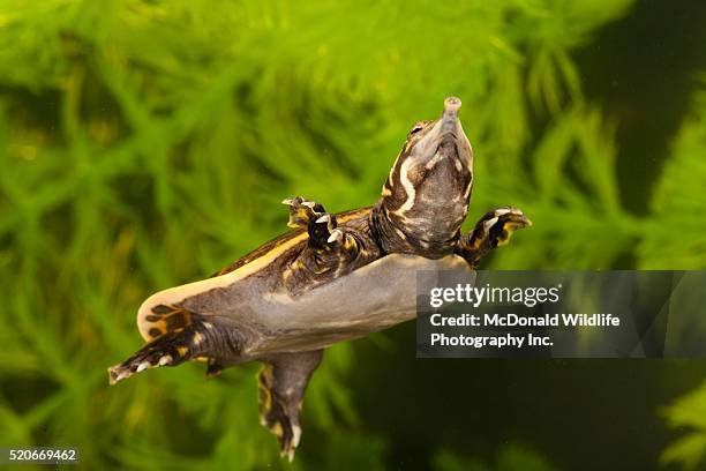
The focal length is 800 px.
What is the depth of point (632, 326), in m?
0.098
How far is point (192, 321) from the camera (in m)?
0.105
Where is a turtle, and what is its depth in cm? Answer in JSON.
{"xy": [327, 277], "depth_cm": 9.4}
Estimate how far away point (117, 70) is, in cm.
11.3
